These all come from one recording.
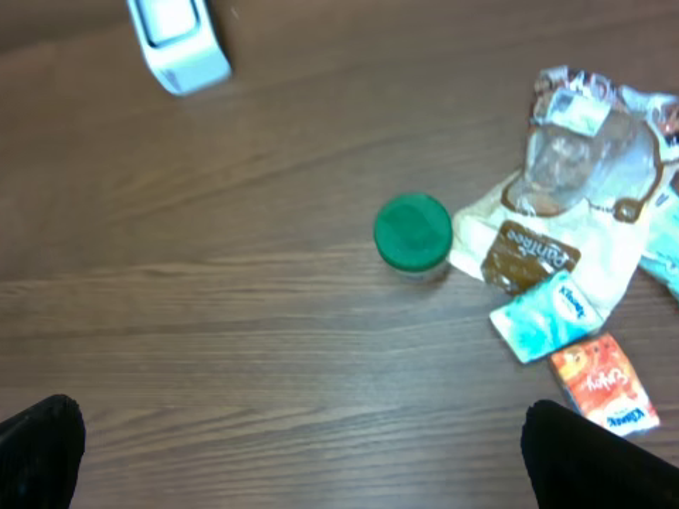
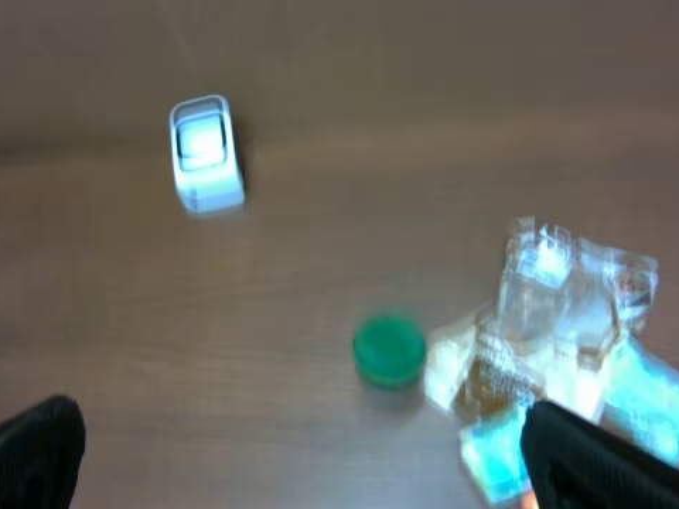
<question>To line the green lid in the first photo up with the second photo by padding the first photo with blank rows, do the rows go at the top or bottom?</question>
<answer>top</answer>
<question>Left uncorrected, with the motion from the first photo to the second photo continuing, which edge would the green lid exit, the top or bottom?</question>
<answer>bottom</answer>
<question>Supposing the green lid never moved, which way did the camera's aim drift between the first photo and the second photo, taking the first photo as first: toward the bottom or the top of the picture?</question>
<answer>the top</answer>
